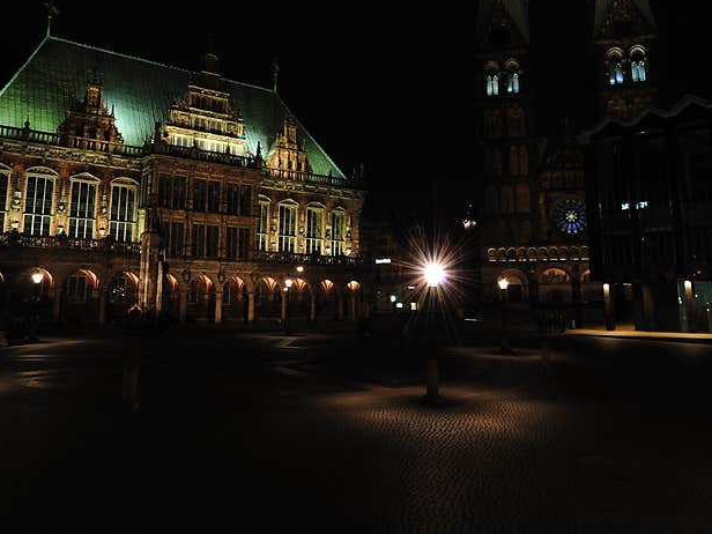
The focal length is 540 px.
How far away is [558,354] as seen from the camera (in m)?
23.3

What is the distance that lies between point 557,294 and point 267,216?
34.7m

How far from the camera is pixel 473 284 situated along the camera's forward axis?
3063 inches

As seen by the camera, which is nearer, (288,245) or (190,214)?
(190,214)

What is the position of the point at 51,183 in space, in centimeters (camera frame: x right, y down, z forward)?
(-2391, -658, 4102)

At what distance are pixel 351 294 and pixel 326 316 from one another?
3531 millimetres

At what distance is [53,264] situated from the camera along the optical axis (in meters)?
37.9

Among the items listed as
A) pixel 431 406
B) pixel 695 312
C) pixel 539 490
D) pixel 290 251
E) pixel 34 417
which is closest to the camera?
pixel 539 490

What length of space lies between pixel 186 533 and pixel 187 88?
5144cm

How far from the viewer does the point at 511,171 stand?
67.7 m

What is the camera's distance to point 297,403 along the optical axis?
38.2 feet

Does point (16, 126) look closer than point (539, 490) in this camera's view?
No

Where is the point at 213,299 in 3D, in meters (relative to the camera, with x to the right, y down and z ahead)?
(-12.66, 2.87, 47.37)

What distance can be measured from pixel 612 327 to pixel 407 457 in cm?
3658

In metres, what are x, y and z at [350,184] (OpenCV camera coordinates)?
(-0.62, -9.07, 58.38)

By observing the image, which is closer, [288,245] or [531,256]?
[288,245]

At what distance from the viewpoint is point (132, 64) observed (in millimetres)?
50255

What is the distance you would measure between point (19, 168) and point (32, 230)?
4.81m

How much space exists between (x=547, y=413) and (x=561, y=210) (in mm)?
60157

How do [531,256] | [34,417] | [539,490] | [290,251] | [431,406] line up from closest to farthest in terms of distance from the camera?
[539,490]
[34,417]
[431,406]
[290,251]
[531,256]

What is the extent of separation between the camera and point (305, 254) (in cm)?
5292

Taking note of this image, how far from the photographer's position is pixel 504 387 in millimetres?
14255

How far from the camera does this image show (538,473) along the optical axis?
7.13m
